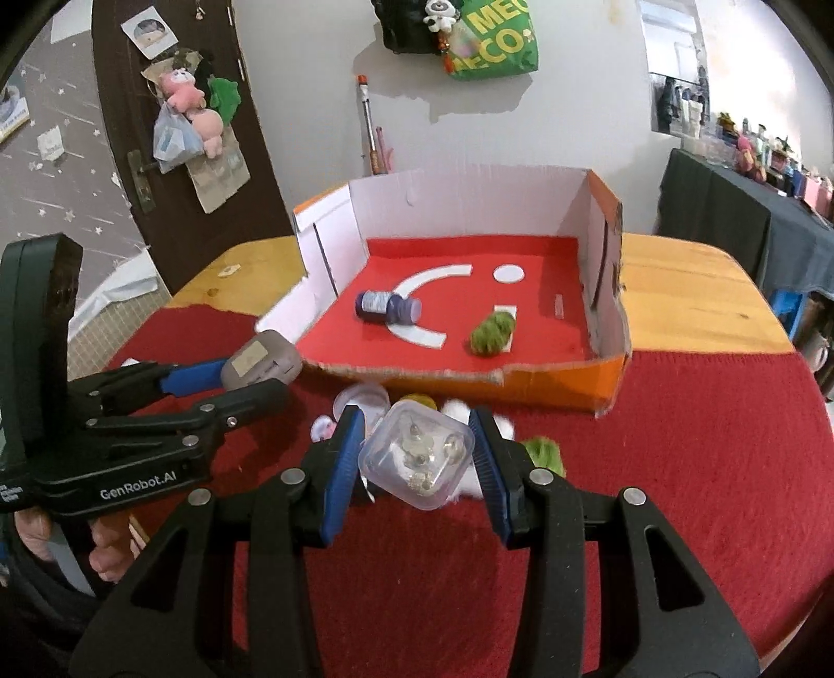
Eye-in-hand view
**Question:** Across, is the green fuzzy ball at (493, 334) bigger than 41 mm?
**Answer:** No

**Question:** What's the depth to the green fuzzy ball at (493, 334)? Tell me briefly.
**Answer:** Maybe 228 mm.

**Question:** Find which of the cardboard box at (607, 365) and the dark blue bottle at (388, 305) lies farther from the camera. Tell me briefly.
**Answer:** I think the dark blue bottle.

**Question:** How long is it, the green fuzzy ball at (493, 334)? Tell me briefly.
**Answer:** It's about 39 mm long.

